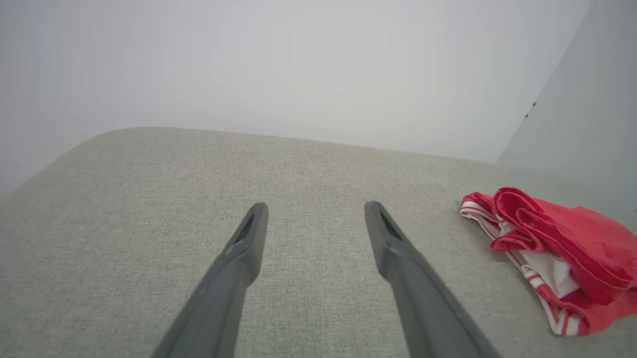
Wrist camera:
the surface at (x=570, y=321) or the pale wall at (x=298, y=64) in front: surface at (x=570, y=321)
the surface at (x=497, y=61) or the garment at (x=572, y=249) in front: garment at (x=572, y=249)
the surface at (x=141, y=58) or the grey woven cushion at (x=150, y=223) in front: grey woven cushion at (x=150, y=223)
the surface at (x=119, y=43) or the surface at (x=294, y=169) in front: surface at (x=294, y=169)
